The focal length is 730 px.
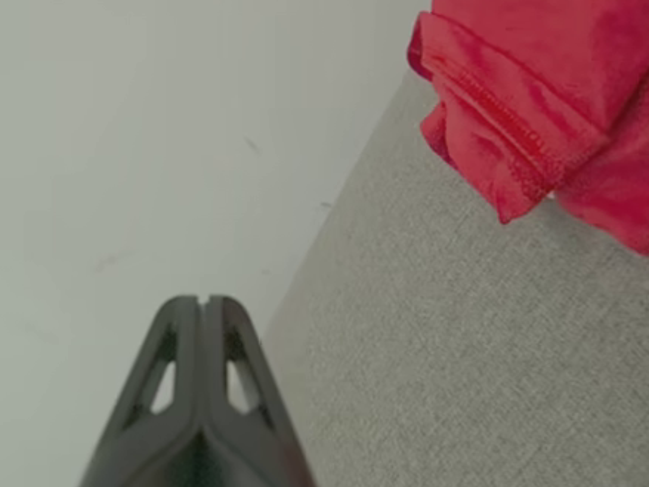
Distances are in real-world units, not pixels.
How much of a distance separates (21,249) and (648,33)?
607 millimetres

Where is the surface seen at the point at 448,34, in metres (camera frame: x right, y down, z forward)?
(0.040, -0.070, 0.256)

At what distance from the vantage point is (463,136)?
243mm

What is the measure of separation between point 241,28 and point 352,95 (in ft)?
0.377

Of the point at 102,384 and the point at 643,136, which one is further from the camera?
the point at 102,384

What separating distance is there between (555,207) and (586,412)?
0.074m

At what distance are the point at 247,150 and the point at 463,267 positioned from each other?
41.4cm

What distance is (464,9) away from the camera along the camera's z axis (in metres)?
0.248

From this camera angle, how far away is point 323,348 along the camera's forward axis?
1.206ft

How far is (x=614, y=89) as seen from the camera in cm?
19.9

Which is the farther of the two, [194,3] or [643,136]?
[194,3]

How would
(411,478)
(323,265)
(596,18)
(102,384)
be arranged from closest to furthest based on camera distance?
(596,18) → (411,478) → (323,265) → (102,384)

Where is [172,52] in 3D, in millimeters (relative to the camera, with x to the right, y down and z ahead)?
(-133, -165, 620)

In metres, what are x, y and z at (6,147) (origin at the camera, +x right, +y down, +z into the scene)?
(-0.289, -0.088, 0.630)

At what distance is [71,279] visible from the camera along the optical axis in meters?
0.690

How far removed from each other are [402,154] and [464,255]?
4.15 inches

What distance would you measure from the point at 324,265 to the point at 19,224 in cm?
37.9

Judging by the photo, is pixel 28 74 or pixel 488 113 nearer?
pixel 488 113

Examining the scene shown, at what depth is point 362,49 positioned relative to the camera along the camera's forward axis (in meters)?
0.648

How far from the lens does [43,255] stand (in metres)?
0.677

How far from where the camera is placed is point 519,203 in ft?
0.708

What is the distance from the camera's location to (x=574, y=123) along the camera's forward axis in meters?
0.207

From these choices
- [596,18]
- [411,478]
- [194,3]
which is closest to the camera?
[596,18]
